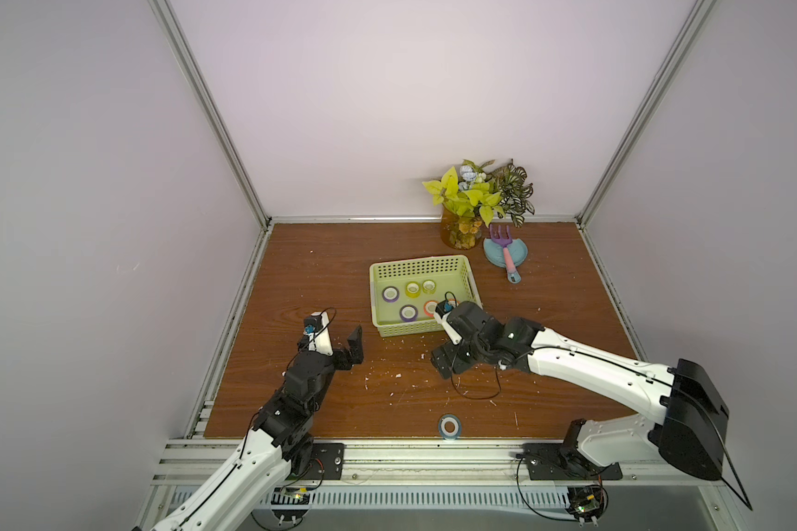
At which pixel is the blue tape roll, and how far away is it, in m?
(450, 424), 0.798 m
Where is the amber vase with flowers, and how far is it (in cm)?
(469, 196), 93.1 cm
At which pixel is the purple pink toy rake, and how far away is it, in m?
(505, 240), 1.166 m
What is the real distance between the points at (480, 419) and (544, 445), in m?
0.147
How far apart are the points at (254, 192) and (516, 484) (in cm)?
112.4
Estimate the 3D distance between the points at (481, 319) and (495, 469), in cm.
38.7
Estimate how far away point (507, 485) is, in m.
0.723
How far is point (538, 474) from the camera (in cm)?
73.4
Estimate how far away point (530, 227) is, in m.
1.224
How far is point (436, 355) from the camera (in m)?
0.711
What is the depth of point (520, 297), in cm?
102.2
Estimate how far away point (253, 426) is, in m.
0.584
